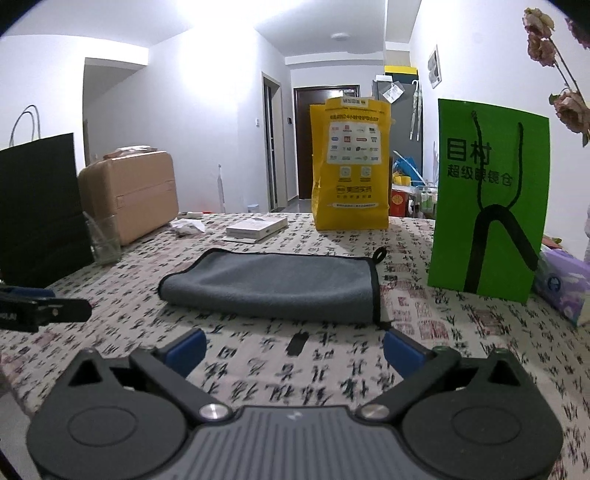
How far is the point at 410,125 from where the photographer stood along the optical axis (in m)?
2.58

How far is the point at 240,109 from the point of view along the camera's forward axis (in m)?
2.63

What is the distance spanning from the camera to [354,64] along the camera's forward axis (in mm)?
3669

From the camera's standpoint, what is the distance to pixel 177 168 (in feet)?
9.60

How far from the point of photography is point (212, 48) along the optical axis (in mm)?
2274

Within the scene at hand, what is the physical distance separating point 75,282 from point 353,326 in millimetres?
540

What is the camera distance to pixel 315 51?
3455 millimetres

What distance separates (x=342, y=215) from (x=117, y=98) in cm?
404.8

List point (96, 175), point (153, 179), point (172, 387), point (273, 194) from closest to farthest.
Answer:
point (172, 387)
point (96, 175)
point (153, 179)
point (273, 194)

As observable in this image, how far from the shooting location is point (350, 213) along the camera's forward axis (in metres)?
0.61

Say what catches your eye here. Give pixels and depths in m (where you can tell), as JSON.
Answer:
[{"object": "ceiling", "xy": [236, 7]}, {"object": "tablecloth", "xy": [295, 376], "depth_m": 0.235}]

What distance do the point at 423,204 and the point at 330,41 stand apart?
10.183 feet

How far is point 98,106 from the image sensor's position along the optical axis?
2783 millimetres

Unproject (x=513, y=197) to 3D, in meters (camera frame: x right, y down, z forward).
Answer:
(0.281, -0.089, 0.267)

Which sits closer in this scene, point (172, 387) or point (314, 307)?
point (172, 387)

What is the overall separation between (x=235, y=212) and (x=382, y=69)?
3.46 metres

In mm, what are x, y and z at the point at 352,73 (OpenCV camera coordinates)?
(932, -3262, 3754)

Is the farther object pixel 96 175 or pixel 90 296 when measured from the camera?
pixel 96 175
